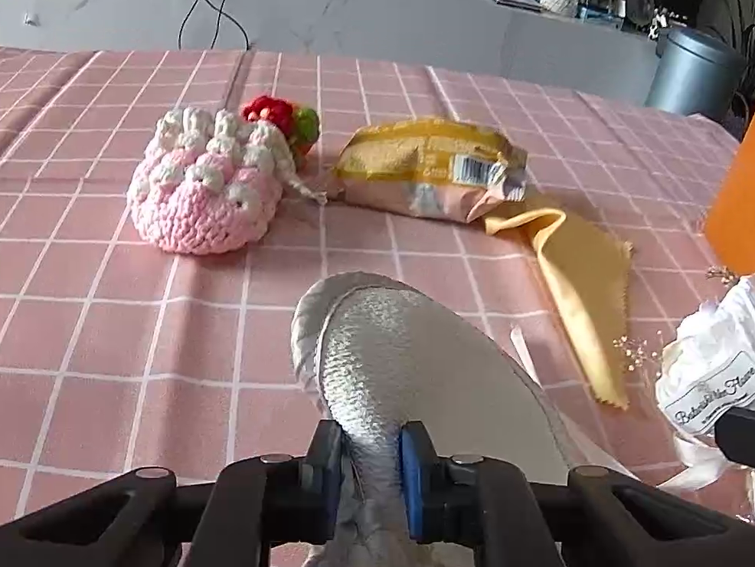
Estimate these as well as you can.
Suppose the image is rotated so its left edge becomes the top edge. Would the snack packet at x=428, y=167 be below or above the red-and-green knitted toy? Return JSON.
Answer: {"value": "below"}
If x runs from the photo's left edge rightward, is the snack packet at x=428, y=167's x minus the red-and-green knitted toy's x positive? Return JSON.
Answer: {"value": "yes"}
